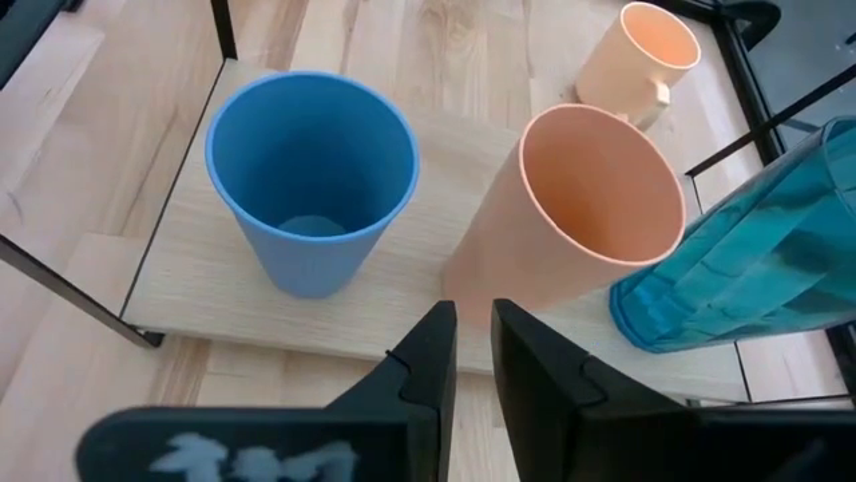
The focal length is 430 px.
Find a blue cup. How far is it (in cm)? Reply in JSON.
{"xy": [313, 158], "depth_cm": 22.6}
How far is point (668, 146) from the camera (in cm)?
46.8
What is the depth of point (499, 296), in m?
0.221
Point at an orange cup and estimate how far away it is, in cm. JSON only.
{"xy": [578, 221], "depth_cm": 23.1}
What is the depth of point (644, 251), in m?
0.184
